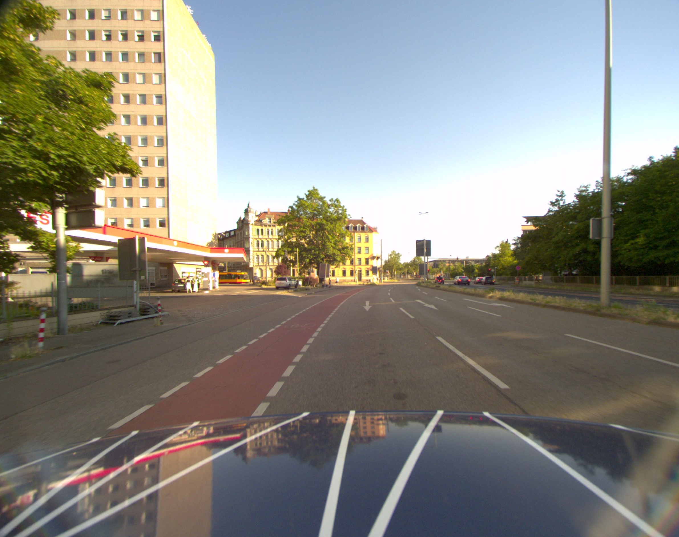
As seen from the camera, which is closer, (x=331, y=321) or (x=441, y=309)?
(x=331, y=321)

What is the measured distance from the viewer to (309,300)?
65.8 ft

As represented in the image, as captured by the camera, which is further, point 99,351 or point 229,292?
point 229,292

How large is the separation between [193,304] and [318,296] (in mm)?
10502

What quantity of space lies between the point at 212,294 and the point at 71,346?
18.6 m

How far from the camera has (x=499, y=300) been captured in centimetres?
1441

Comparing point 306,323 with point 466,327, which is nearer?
point 466,327

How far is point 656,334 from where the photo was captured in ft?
20.5

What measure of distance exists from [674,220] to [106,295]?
33922 mm

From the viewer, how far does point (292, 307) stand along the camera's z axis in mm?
15215

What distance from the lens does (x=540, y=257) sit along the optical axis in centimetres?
3250

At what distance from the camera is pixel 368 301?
17.3 meters

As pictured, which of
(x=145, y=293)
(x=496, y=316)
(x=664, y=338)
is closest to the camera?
(x=664, y=338)

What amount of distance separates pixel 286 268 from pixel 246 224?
136ft

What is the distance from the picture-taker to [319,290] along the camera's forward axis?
3217cm

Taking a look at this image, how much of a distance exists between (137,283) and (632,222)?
1350 inches

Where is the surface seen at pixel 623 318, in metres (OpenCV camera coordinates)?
(8.82, 1.57, 7.55)

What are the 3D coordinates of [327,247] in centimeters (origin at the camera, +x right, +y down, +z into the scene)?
(-183, -327, 4270)

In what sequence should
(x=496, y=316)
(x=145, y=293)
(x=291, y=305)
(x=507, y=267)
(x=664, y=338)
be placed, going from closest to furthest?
(x=664, y=338)
(x=496, y=316)
(x=145, y=293)
(x=291, y=305)
(x=507, y=267)

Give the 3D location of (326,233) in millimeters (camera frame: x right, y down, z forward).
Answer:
(-1936, -5635, 42958)

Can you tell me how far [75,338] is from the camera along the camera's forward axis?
776 centimetres

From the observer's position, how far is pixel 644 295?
17.6 metres

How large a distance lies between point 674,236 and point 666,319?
1922 cm
